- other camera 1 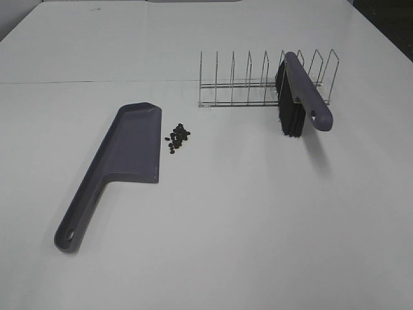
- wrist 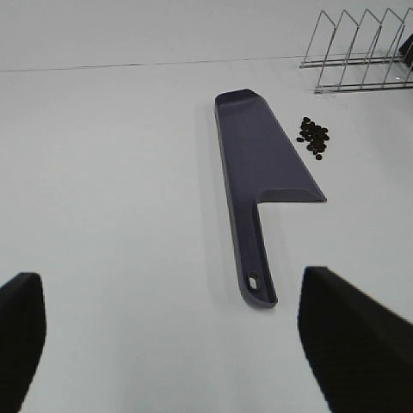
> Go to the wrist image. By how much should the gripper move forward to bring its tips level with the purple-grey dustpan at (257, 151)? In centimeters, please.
33.0 cm
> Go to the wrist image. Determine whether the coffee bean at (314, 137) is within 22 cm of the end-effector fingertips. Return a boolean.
false
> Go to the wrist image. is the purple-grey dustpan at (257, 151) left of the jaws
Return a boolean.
false
